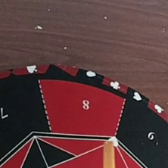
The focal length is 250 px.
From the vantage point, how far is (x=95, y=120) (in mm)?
349

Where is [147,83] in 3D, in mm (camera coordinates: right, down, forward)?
(108, -1, 426)

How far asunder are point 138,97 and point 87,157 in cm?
13.6

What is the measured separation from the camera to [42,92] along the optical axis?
343mm

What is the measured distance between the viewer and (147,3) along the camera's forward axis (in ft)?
1.834

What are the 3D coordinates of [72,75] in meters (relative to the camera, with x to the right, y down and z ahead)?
(-0.016, -0.013, 0.374)

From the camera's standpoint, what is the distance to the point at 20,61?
14.09 inches

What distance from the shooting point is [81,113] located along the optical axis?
34.8cm

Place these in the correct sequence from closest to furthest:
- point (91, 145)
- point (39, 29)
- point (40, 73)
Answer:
point (91, 145), point (40, 73), point (39, 29)

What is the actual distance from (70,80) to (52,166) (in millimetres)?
128

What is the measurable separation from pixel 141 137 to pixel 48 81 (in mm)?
157

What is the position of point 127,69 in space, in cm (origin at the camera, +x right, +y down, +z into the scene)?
(7.4, -2.5, 42.6)

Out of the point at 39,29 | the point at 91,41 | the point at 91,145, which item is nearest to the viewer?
the point at 91,145

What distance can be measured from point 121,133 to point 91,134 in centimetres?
4.6

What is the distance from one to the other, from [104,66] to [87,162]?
0.529ft

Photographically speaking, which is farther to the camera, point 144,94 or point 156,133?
point 144,94

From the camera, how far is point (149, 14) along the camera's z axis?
0.537m

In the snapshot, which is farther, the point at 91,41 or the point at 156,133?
the point at 91,41

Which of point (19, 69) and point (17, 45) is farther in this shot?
point (17, 45)

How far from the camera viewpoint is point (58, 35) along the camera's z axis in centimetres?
40.8

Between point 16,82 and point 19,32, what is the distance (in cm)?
9.0

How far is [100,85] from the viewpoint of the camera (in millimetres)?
383

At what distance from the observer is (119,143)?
1.134 feet
